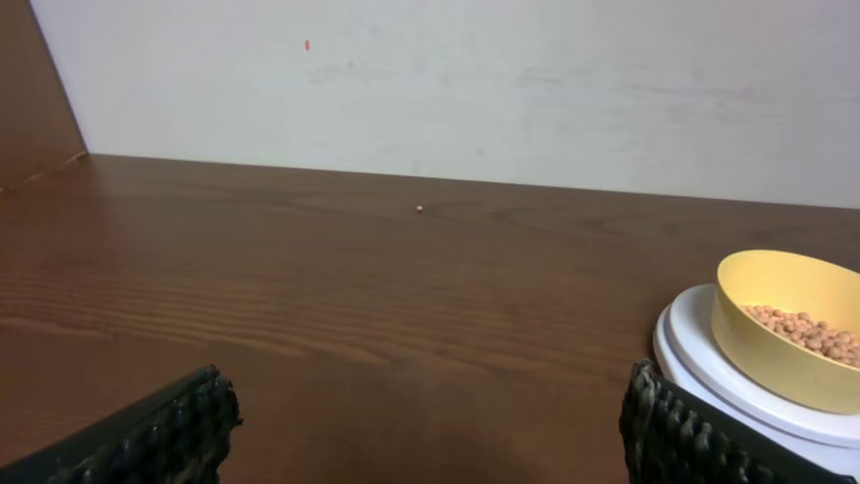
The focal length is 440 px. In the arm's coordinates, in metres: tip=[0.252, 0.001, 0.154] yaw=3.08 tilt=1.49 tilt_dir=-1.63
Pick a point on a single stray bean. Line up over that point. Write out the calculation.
Single stray bean: at (419, 209)
Going straight down, the gripper lands: below the picture
Offset right in the picture ≈ -0.010 m
Offset up in the picture ≈ 0.411 m
Picture right, in the arm's axes = (cos(yaw), sin(yaw)) = (cos(3.08), sin(3.08)) = (-0.998, 0.062)
Picture up, in the arm's axes = (-sin(yaw), cos(yaw)) = (-0.062, -0.998)
Move = offset right × picture right + offset up × picture up = -0.010 × (-0.998, 0.062) + 0.411 × (-0.062, -0.998) = (-0.016, -0.411) m
New position = tip + move = (0.252, 0.001) + (-0.016, -0.411) = (0.236, -0.410) m
Length of the move = √((-0.016)² + (-0.411)²) = 0.411 m
Lined up already (within 0.02 m)? 0.411 ≥ 0.02, so no
